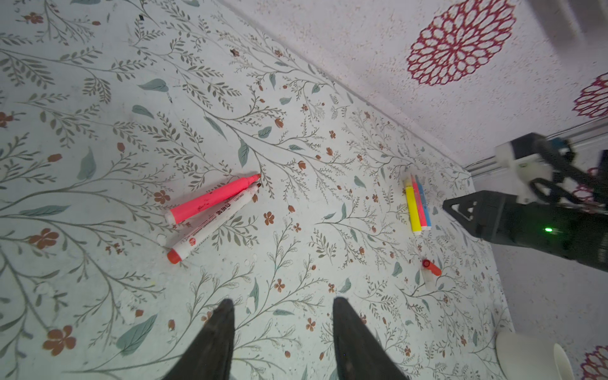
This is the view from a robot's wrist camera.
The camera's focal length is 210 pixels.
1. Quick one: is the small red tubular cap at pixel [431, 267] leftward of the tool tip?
nope
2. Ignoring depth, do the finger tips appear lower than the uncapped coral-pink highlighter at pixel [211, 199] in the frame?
yep
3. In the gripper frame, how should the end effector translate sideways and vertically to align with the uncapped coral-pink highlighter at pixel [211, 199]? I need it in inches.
left by 3.3 in; down by 1.3 in
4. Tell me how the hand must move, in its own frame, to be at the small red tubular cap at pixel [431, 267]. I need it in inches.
right by 11.3 in; down by 8.9 in; forward by 9.4 in
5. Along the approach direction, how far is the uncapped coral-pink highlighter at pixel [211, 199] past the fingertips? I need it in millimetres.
151 mm
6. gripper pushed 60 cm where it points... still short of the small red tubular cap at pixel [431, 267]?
nope
